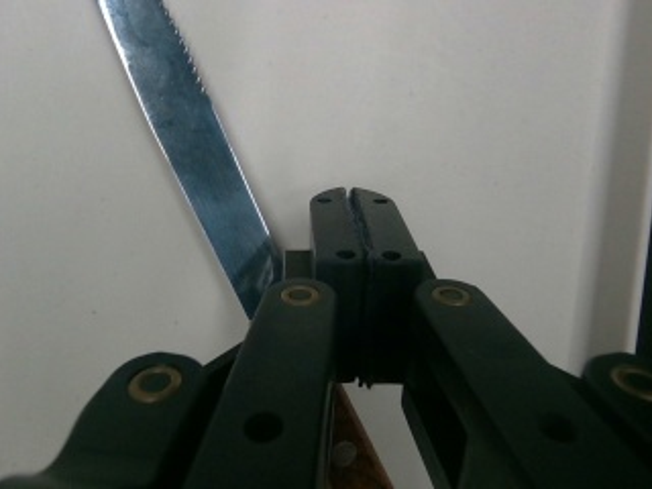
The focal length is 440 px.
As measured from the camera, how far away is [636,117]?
0.126 m

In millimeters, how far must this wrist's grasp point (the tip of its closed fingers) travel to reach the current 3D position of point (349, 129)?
32

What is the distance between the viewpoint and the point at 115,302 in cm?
10.4

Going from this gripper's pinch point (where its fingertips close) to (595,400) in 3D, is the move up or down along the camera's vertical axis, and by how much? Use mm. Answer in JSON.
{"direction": "down", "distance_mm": 18}

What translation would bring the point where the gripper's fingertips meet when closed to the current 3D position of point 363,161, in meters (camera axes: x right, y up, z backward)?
(0.002, 0.024, -0.004)

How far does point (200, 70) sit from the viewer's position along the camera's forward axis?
0.108 m

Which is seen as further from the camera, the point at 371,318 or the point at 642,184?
the point at 642,184

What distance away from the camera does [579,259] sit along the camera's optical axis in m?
0.128

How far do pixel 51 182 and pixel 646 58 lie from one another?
0.162 m

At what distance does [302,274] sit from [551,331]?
81 millimetres

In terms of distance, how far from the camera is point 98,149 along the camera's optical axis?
0.338 ft

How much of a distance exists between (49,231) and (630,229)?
0.150 metres

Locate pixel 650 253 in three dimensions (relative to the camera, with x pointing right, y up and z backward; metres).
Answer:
(0.099, -0.003, -0.136)

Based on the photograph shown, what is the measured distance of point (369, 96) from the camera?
0.381 ft

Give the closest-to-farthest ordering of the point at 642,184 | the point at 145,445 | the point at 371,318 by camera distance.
the point at 145,445
the point at 371,318
the point at 642,184

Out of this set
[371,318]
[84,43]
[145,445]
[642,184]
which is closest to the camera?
[145,445]

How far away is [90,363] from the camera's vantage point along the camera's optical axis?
10.3 centimetres

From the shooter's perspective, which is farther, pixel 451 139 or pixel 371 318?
pixel 451 139

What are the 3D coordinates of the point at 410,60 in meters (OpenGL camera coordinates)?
(0.023, 0.049, -0.118)

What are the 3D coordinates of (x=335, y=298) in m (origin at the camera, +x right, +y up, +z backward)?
(0.001, -0.009, -0.072)

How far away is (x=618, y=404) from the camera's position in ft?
0.180

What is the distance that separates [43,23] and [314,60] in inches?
2.52

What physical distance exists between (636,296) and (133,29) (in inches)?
5.83

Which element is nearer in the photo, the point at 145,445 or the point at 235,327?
the point at 145,445

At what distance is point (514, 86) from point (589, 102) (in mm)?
24

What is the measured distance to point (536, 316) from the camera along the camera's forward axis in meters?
0.125

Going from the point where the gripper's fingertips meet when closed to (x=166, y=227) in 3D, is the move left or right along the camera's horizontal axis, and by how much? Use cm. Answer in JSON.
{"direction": "left", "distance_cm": 4.6}
